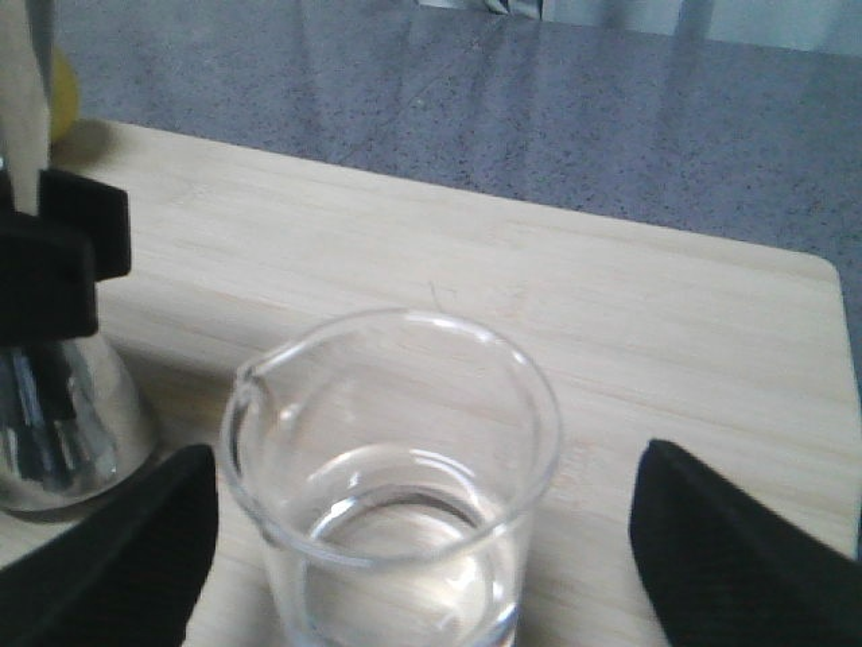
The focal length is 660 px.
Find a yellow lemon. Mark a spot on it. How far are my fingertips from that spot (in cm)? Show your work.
Where the fingertips would meet: pixel (439, 488), depth ≈ 11.7 cm
Yellow lemon: pixel (63, 84), depth ≈ 27.4 cm
Ahead = object depth − fingertip depth = 27.4 − 11.7 = 15.7 cm
Right of the fingertips ≈ -15.4 cm
Down from the fingertips ≈ -12.4 cm
Straight-line distance = √(ahead² + right² + down²) = √(15.7² + (-15.4)² + (-12.4)²) = 25.2 cm
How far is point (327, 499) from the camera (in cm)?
15.0
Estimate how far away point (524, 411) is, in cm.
17.4
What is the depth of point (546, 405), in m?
0.176
